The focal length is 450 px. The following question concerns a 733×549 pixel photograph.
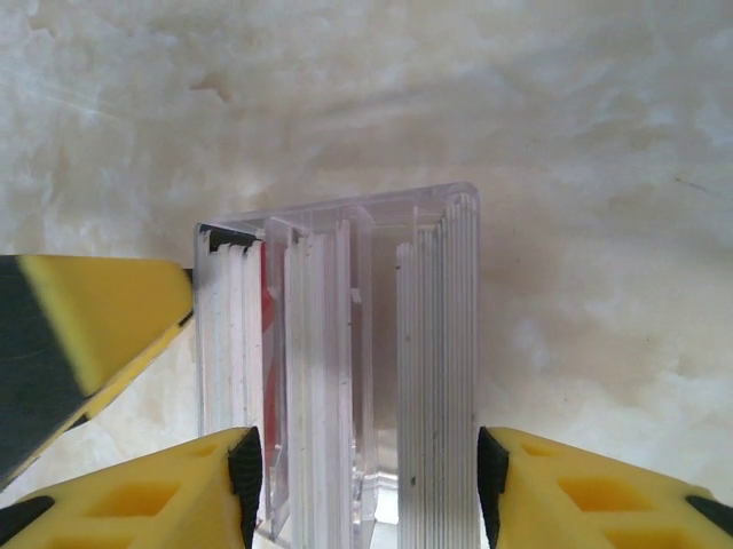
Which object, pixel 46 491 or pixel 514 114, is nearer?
pixel 46 491

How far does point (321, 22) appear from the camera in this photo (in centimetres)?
18.6

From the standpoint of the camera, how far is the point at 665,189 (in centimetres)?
13.3

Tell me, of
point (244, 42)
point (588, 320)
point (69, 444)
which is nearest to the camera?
point (588, 320)

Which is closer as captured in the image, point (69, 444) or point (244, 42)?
point (244, 42)

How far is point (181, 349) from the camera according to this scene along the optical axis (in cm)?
22.9

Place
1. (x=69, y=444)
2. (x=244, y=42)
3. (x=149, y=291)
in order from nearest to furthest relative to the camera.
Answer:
(x=149, y=291), (x=244, y=42), (x=69, y=444)

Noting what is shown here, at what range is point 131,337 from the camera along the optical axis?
0.368 ft

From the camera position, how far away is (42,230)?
285 mm

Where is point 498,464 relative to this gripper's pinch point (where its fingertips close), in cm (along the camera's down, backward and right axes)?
(-0.3, 1.5, 2.3)

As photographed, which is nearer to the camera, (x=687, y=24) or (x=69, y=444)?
(x=687, y=24)

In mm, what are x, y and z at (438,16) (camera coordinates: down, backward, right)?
(-96, -164, 26)

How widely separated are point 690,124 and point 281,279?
0.420 feet

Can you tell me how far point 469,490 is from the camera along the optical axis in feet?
0.340

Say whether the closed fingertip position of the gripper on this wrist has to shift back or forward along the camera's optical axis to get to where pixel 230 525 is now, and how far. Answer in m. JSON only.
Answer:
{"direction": "back", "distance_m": 0.017}

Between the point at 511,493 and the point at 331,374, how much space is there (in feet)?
0.204

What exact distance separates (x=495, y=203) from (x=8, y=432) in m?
0.148

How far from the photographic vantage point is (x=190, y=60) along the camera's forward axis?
0.727 ft

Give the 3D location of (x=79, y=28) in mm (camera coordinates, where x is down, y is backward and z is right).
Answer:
(-148, -262, -169)

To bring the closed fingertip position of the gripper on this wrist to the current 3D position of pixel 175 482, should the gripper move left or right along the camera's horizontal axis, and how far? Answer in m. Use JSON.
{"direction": "left", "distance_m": 0.030}

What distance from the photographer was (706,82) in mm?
128

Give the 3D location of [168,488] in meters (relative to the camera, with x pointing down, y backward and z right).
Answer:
(0.033, -0.070, -0.031)

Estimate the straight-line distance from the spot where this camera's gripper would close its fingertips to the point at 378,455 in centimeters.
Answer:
8.5

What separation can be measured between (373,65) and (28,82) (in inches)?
9.94

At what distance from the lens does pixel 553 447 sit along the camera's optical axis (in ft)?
0.257

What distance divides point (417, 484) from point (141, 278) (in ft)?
0.291

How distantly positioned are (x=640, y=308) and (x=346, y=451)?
0.098 meters
